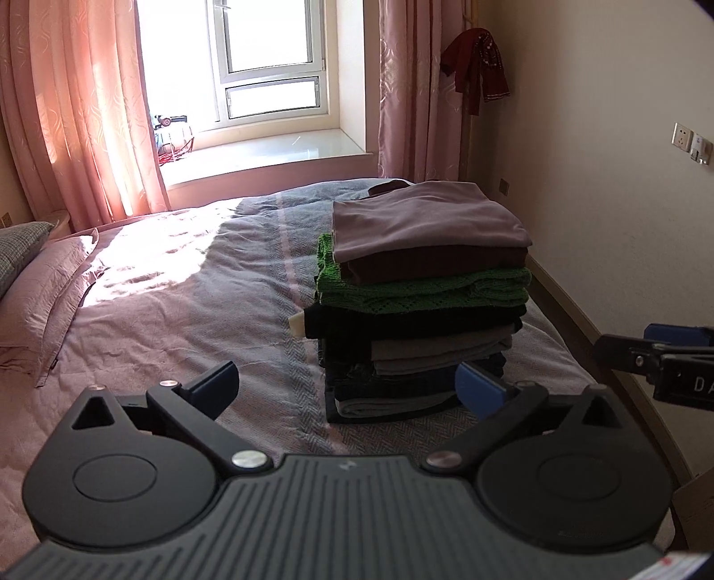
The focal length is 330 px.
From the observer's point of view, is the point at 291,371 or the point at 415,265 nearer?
the point at 415,265

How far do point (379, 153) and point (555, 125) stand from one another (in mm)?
963

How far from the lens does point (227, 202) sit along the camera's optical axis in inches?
45.20

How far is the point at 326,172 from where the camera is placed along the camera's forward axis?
1.743 m

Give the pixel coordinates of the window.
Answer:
(267, 58)

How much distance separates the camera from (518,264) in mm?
377

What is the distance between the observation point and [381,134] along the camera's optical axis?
5.347 ft

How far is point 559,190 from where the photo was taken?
1.342m

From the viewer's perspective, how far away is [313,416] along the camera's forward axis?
51.8 centimetres

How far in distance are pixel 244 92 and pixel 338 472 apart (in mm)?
2583

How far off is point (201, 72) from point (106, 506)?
2.569 meters

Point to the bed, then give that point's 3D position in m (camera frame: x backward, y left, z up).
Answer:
(147, 268), at (-0.876, 0.606, 0.047)

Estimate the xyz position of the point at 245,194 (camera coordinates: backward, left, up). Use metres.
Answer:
(-1.717, 0.561, 0.488)

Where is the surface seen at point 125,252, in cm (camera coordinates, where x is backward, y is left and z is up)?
(-94.7, 75.6, 10.6)

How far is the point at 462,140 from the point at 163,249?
160.1cm

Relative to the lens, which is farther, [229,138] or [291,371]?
[229,138]

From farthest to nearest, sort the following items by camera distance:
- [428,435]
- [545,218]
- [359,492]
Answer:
[545,218]
[428,435]
[359,492]

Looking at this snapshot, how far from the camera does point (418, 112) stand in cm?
156.3

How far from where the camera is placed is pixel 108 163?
1342mm
